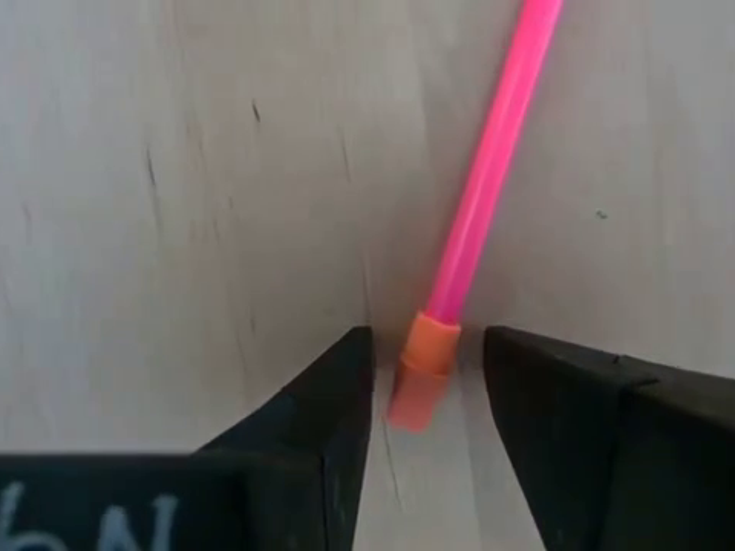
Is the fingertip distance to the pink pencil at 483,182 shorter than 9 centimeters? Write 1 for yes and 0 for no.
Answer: 1
